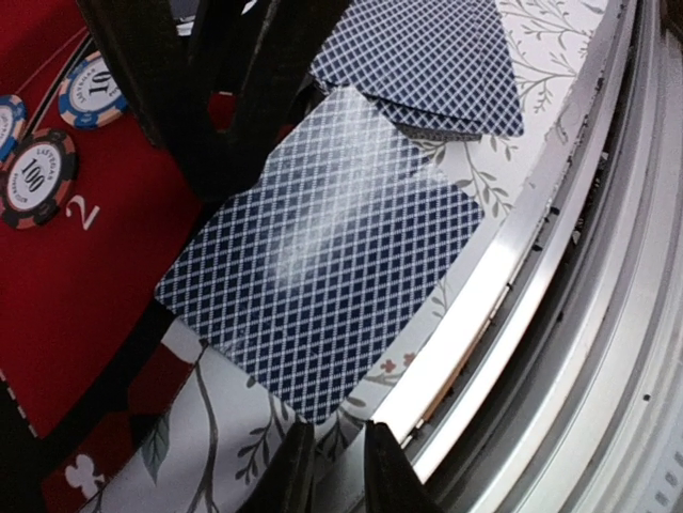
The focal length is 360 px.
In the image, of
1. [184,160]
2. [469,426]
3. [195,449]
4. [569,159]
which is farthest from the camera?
[569,159]

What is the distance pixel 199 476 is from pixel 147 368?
0.117 ft

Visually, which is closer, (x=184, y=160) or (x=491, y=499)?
(x=184, y=160)

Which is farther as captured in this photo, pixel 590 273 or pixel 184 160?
pixel 590 273

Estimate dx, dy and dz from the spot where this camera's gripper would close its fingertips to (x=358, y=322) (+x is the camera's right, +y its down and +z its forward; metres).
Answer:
(0.005, -0.032, 0.008)

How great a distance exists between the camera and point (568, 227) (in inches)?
5.49

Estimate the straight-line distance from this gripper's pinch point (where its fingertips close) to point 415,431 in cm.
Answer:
3.2

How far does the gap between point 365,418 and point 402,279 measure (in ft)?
0.139

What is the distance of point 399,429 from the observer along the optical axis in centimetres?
10.1

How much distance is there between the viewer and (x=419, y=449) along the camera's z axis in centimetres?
10.8

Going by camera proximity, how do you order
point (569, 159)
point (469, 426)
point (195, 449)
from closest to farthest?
point (195, 449), point (469, 426), point (569, 159)

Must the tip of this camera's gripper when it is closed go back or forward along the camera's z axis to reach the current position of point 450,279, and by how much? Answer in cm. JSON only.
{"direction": "forward", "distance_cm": 1.8}

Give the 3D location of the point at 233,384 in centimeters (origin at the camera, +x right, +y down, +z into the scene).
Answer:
(-3.0, 3.8, 9.7)

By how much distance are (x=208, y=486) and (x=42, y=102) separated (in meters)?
0.157

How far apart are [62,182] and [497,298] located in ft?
0.514

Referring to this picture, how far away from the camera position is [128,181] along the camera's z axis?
0.104 m

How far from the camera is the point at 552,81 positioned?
14.3 cm

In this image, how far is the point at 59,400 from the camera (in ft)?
0.278

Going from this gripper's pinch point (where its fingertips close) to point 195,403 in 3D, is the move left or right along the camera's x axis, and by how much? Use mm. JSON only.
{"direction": "left", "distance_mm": 41}

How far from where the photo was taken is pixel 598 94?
16.7 centimetres

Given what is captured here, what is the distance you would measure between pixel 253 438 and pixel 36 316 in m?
0.081

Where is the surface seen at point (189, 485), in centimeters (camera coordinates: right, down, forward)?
(-4.4, 7.0, 8.7)

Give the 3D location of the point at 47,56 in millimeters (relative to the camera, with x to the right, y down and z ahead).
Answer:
(-133, -89, 112)

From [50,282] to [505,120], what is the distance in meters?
0.159

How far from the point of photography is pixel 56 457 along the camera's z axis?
7.9cm

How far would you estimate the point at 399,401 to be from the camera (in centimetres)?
10.3
